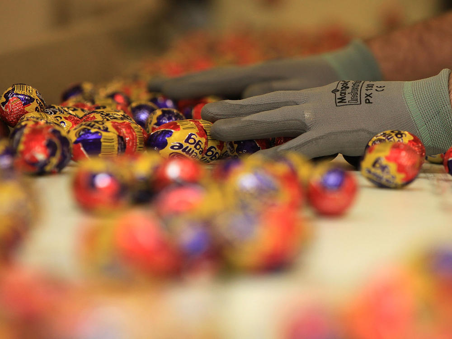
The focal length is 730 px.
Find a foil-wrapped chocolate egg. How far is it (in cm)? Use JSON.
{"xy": [261, 237], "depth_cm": 40.7}
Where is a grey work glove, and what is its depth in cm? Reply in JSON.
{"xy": [275, 74], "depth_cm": 75.1}
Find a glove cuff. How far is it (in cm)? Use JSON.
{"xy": [354, 63], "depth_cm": 82.2}
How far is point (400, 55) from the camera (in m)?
0.852
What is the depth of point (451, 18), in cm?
84.7
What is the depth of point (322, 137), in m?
0.587
